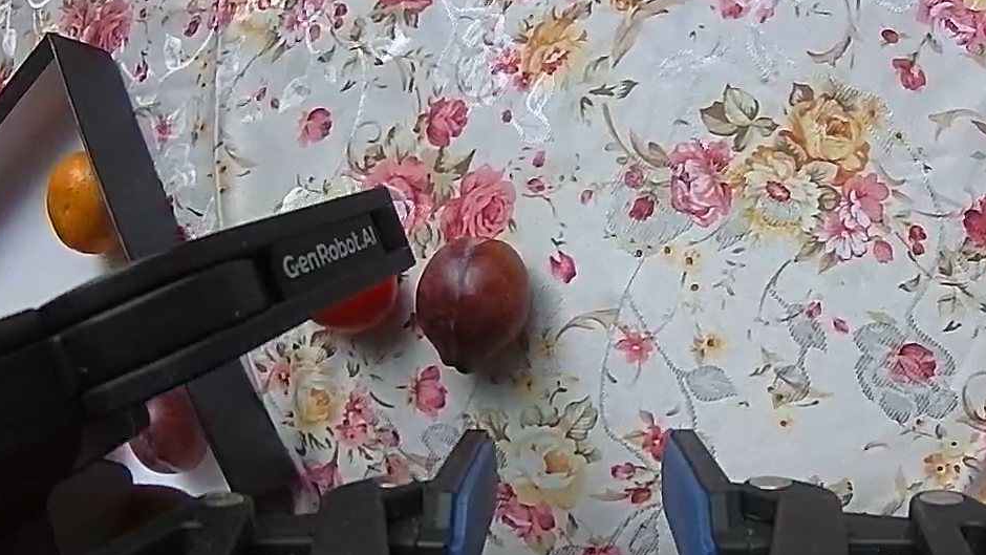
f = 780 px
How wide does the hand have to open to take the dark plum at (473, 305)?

3.6 centimetres

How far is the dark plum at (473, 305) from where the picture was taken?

22.5 centimetres

